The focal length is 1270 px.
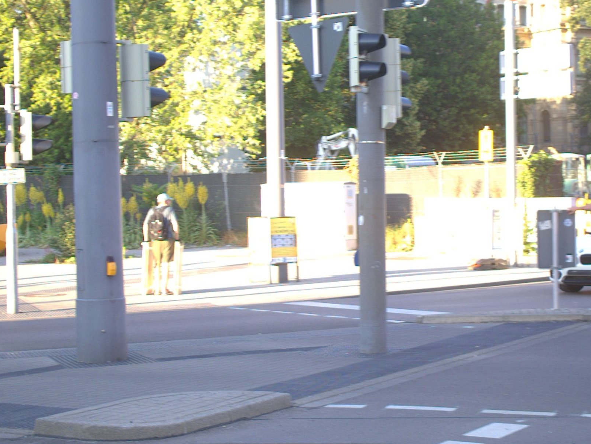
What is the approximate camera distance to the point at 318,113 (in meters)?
65.3

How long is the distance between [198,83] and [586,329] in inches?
1953

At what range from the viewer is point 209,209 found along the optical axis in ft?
131

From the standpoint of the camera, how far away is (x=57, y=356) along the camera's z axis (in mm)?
13622

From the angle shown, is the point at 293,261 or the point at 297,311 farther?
the point at 293,261

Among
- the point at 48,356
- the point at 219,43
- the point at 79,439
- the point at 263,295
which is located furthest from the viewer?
the point at 219,43

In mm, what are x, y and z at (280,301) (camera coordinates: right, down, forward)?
(-245, 1317, 21203)

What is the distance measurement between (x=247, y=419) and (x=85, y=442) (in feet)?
3.90

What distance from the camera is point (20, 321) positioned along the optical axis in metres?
18.9

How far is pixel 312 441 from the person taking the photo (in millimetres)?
8154

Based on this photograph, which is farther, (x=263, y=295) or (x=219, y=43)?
(x=219, y=43)

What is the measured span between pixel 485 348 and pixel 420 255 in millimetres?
19024

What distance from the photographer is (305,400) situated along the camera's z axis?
988 centimetres

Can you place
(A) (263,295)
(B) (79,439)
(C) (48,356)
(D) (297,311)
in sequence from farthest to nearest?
(A) (263,295) > (D) (297,311) > (C) (48,356) > (B) (79,439)

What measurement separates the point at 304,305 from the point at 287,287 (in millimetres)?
3393

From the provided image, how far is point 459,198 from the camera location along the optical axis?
32662mm

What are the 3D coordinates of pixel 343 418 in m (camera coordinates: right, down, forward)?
(0.34, 1.38, 9.01)

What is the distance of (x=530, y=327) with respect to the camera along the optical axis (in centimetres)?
1510

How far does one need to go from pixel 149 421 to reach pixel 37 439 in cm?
75

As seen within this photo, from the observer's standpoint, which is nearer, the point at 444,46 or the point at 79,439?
the point at 79,439

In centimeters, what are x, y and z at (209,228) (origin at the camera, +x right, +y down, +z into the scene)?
(-261, 21, 3824)

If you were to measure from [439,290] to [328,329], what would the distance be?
282 inches

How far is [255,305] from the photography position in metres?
20.6
